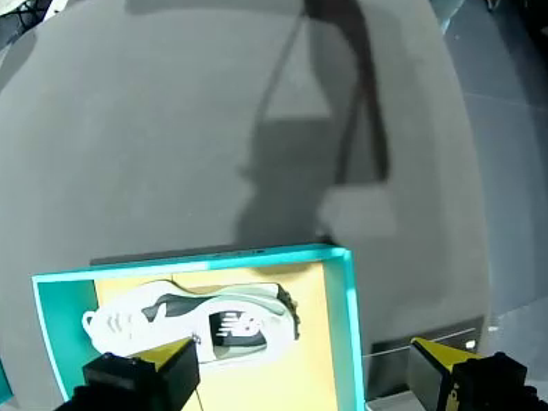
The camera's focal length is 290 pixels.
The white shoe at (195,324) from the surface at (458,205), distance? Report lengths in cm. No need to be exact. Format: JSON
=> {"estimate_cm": 41}
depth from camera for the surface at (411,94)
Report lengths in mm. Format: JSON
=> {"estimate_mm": 417}
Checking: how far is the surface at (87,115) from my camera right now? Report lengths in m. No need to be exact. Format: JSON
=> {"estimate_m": 0.43}
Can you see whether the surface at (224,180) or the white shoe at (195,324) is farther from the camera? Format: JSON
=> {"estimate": "surface at (224,180)"}
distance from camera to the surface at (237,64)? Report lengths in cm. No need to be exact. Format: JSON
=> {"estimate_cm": 43}
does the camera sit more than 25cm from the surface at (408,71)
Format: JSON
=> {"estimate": true}
